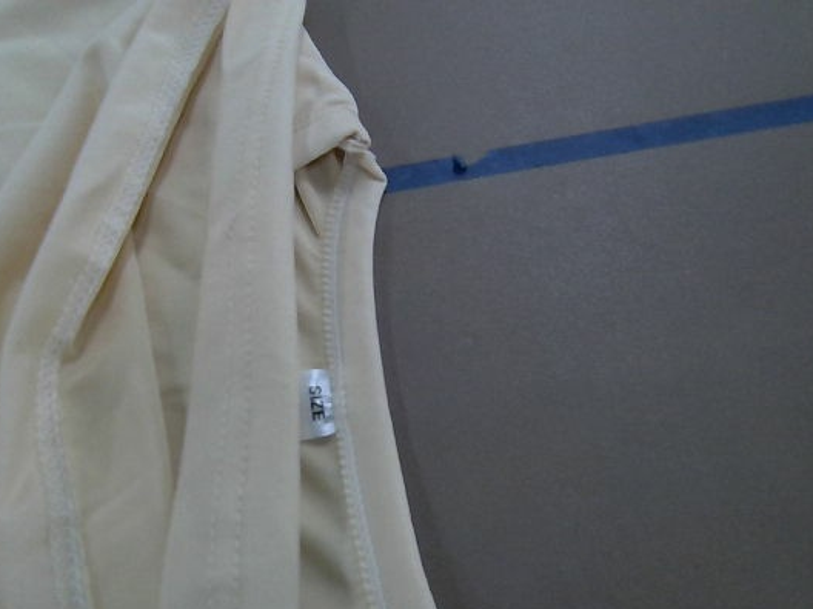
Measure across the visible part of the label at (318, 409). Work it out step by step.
True span: about 2.0 cm
Edge pixels: (318, 369), (318, 440)
Apparent span = 440 - 369 = 71 px
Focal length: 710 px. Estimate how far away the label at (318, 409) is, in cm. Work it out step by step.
Distance from the camera = focal length * true span / apparent span = 710 * 2.0 / 71 = 20.0 cm
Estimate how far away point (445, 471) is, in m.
0.191
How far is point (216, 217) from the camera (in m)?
0.204
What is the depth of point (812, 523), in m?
0.178
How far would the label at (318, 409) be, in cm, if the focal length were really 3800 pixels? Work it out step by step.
Distance from the camera = focal length * true span / apparent span = 3800 * 2.0 / 71 = 107.0 cm
